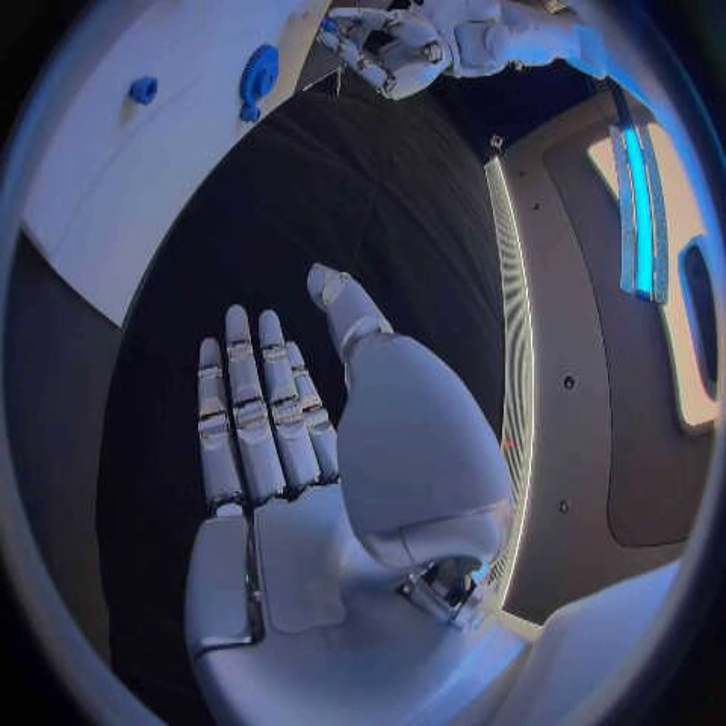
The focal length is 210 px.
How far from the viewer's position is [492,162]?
1743mm

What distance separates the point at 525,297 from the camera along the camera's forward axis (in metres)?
1.381

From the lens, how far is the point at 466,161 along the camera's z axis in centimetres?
150.3

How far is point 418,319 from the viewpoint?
86.3cm

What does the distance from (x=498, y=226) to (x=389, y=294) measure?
1.868 meters

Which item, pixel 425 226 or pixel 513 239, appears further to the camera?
pixel 513 239

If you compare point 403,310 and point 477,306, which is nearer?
point 403,310

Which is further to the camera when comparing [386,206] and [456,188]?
[456,188]

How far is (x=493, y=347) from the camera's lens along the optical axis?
4.278 feet

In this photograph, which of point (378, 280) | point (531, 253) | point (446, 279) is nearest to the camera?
point (378, 280)

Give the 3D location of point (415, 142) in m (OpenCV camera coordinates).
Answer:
(0.379, -1.150, 1.003)

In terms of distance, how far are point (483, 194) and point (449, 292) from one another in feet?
4.946

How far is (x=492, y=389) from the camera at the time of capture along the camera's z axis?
124.3cm

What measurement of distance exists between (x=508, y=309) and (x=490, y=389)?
71.8 centimetres

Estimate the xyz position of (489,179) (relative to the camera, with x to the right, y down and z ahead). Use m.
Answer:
(1.600, -1.781, 1.776)

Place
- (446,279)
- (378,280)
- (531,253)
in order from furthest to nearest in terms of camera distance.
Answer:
(531,253) → (446,279) → (378,280)

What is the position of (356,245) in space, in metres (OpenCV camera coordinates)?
(-0.003, -0.341, 0.695)

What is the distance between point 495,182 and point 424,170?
5.201ft

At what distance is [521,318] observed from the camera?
139.4 centimetres

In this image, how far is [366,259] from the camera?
0.722 m

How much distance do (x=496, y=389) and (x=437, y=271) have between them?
2.862ft

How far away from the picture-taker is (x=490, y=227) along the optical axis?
1.588 metres

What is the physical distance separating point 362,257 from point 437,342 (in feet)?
1.591
